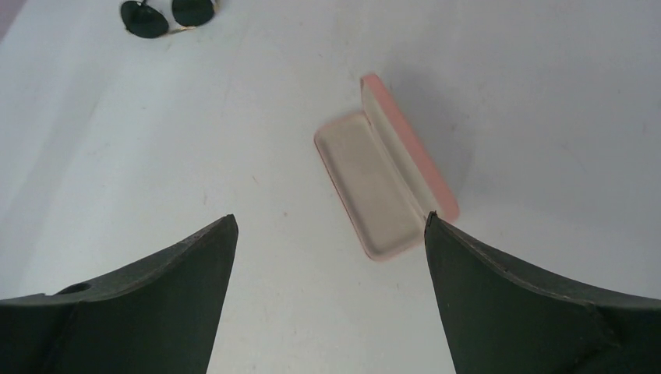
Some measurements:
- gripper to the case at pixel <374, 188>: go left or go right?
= right
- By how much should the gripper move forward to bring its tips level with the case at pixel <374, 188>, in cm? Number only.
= 15.3
